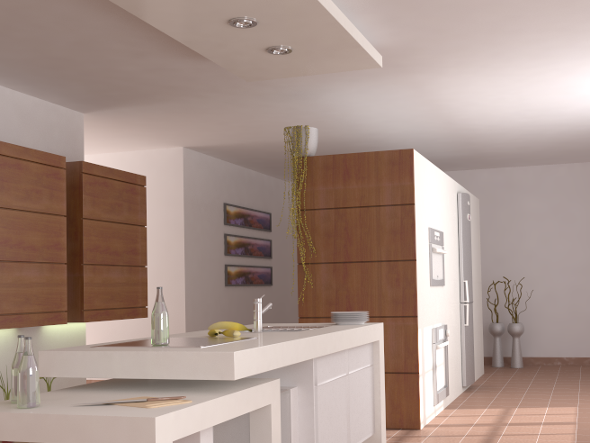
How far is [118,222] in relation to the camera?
6468 millimetres

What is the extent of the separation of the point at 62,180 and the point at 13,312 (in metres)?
1.06

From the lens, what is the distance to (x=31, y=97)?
6.11 meters

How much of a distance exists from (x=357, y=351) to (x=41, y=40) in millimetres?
2581

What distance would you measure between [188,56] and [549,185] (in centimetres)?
614

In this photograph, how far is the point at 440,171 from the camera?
22.1 ft

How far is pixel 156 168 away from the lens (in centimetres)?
839

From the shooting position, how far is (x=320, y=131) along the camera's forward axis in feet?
24.8

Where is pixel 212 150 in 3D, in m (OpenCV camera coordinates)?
(-0.87, -0.75, 8.56)

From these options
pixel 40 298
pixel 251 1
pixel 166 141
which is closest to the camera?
pixel 251 1

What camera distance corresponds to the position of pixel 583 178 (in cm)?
975

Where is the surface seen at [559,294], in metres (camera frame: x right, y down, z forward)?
(3.29, 0.91, 9.73)

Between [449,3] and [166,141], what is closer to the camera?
[449,3]

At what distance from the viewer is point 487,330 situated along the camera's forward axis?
10010 mm

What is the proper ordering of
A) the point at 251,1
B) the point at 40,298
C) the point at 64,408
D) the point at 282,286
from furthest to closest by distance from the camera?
the point at 282,286 → the point at 40,298 → the point at 251,1 → the point at 64,408

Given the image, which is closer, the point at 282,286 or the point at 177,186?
the point at 177,186

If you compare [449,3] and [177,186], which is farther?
[177,186]

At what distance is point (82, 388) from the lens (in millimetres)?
3120

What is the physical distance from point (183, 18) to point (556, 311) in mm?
7180

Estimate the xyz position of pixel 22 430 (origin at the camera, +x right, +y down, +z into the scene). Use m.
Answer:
(-0.85, 0.66, 2.51)

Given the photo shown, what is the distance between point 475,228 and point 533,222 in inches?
61.2

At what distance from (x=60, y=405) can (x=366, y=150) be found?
6.39m

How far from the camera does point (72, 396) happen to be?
9.46ft
